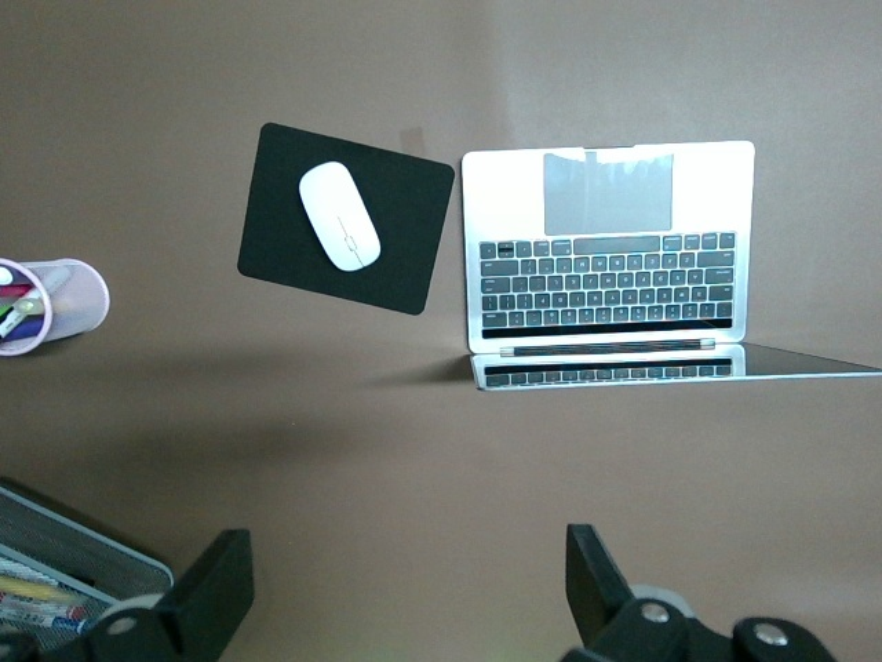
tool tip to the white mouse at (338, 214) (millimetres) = 434
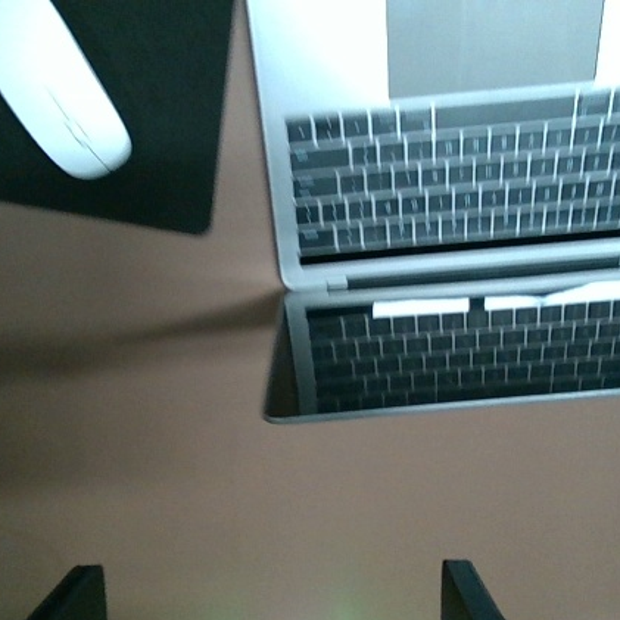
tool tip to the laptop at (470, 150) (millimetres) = 323
